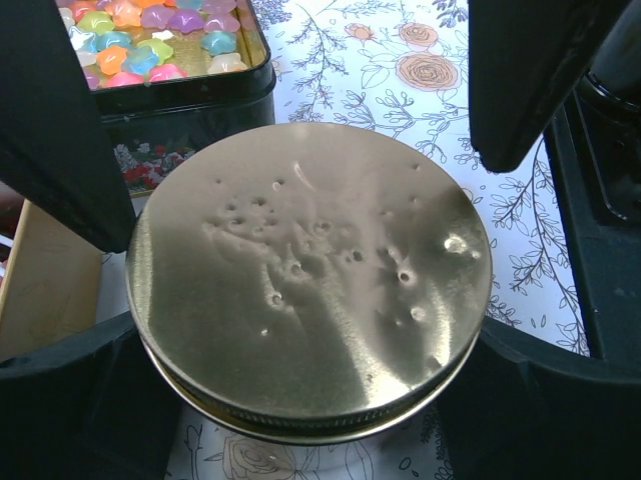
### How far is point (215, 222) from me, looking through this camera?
approx. 3.6 inches

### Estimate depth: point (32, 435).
approx. 2.4 inches

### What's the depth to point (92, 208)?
approx. 3.0 inches

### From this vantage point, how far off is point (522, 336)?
approx. 3.6 inches

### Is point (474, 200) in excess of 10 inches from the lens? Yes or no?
no

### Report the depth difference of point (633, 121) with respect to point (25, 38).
approx. 5.8 inches

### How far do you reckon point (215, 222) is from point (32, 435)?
approx. 2.0 inches

